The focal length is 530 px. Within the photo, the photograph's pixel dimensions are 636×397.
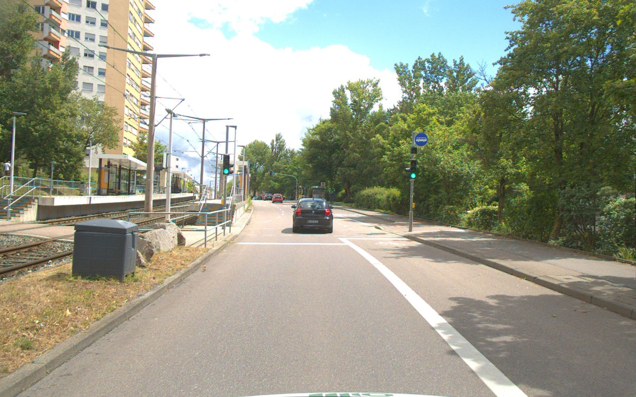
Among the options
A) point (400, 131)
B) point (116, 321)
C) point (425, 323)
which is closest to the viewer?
point (116, 321)

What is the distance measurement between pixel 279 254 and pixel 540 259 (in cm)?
644

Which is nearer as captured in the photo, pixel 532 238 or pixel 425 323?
pixel 425 323

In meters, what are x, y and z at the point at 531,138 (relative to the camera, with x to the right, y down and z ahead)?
(6.07, -1.57, 15.61)

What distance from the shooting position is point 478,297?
8321 mm

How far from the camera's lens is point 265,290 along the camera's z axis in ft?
28.6

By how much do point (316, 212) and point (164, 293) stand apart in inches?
534

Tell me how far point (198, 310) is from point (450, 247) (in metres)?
10.1

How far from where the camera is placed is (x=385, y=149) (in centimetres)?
3943

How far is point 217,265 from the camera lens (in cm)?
1177

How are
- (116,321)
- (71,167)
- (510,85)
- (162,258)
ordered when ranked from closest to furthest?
(116,321), (162,258), (510,85), (71,167)

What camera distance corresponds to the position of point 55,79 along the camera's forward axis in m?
52.5

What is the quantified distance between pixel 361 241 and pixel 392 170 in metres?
18.0

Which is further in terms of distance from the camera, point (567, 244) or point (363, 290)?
point (567, 244)

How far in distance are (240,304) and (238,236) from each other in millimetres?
12281

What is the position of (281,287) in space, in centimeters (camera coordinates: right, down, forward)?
(-69, 147, 887)

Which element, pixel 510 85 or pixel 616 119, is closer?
pixel 616 119

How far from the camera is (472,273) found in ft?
35.8

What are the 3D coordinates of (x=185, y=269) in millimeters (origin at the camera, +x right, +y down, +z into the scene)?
(-2604, 1351, 10151)

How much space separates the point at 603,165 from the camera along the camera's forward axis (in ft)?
48.2

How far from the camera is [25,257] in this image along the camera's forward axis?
12791 mm

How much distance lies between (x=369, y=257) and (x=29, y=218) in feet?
62.6

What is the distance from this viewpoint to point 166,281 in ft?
28.5
